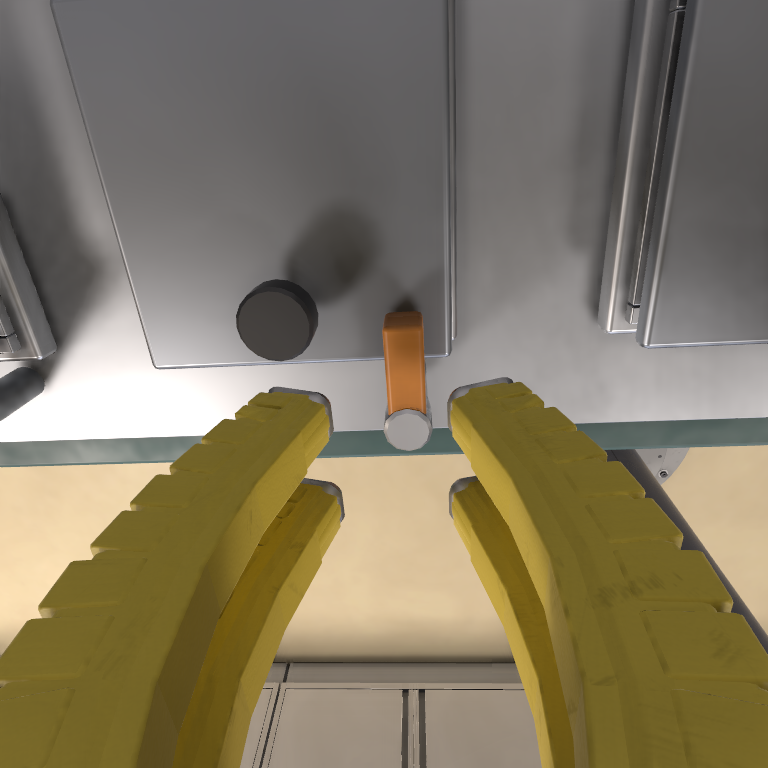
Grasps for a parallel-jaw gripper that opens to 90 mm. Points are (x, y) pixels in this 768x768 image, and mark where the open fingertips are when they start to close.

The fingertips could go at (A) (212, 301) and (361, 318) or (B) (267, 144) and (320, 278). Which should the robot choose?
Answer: A

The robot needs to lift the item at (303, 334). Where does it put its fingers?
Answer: [[230, 267], [340, 347]]

